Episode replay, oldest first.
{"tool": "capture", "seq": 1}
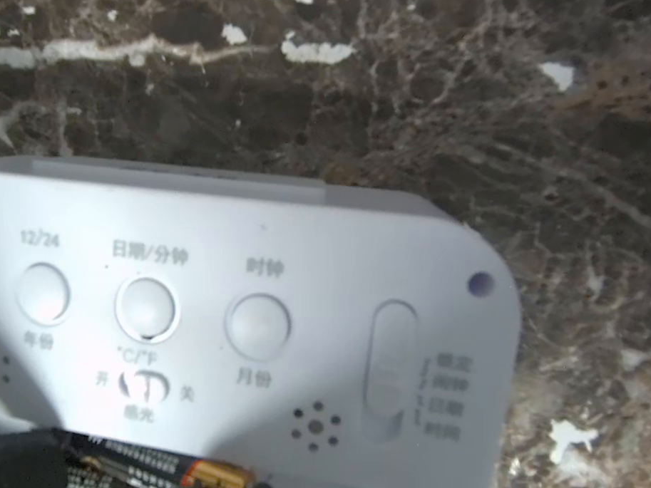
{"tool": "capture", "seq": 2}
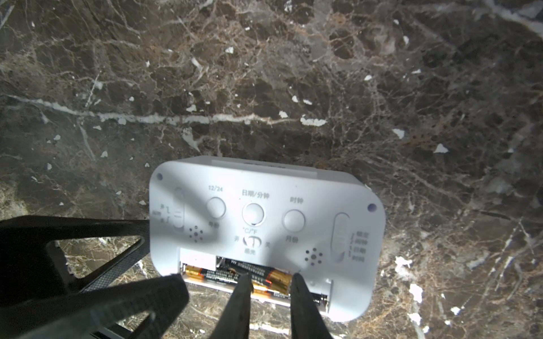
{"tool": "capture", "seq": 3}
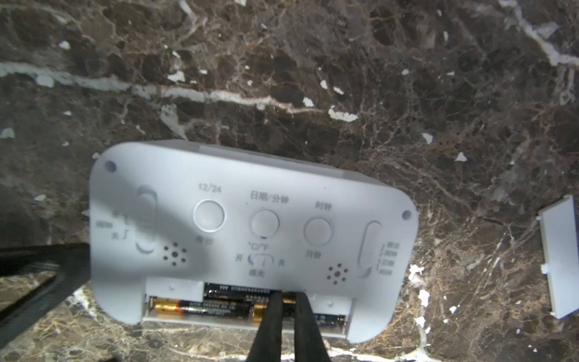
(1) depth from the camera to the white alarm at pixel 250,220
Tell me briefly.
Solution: Around 3.3 in.
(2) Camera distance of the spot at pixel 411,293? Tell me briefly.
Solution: Roughly 6.0 in from the viewpoint.
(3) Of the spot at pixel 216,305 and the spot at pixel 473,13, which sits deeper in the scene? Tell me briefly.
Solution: It's the spot at pixel 473,13.
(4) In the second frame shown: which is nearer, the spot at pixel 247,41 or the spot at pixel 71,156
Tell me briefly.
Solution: Going with the spot at pixel 247,41.
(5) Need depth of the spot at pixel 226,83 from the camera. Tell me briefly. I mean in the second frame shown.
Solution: Maybe 5.8 in.
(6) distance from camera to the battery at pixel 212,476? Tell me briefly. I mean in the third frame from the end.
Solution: Its depth is about 3.7 in.
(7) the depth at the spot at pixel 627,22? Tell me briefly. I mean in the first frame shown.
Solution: 5.1 in, roughly.
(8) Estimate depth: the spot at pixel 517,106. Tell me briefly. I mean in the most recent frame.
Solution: It's 5.2 in away.
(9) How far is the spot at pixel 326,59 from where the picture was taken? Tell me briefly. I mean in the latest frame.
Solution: It's roughly 4.6 in from the lens.
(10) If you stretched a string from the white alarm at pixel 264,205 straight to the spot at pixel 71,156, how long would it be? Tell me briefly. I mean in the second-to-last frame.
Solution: They're about 8.1 in apart.
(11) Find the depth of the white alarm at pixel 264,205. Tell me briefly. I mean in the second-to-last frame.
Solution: Approximately 4.2 in.
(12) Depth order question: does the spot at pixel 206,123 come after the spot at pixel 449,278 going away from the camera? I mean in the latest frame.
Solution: No
